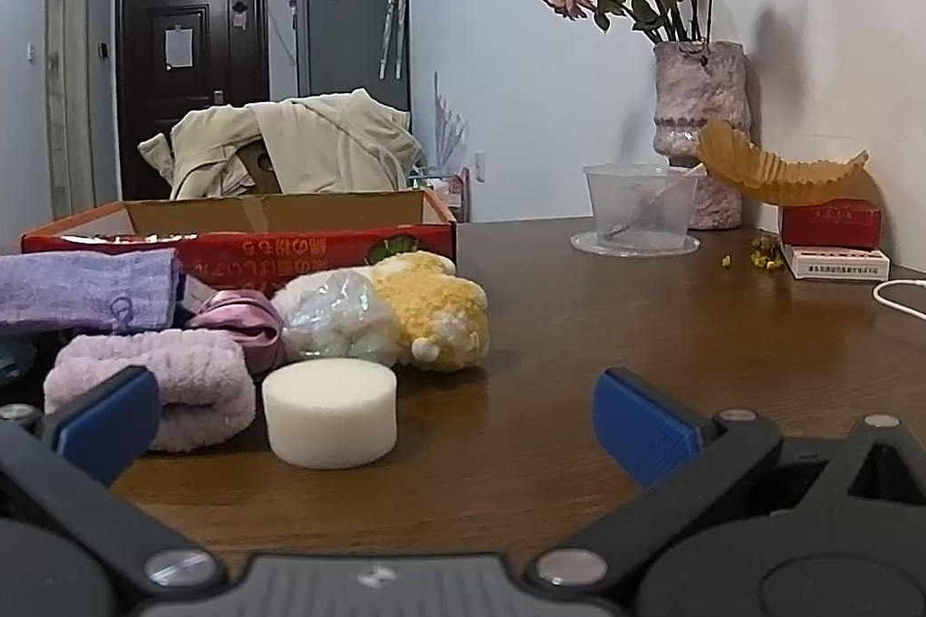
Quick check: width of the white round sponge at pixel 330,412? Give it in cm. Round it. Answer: around 6 cm
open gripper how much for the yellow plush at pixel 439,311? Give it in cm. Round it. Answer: around 5 cm
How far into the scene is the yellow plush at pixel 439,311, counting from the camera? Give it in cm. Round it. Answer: around 36 cm
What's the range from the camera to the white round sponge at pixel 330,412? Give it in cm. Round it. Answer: around 27 cm
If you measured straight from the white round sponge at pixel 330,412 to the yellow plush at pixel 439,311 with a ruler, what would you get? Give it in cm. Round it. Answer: around 11 cm
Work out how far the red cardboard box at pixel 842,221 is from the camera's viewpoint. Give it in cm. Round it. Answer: around 52 cm
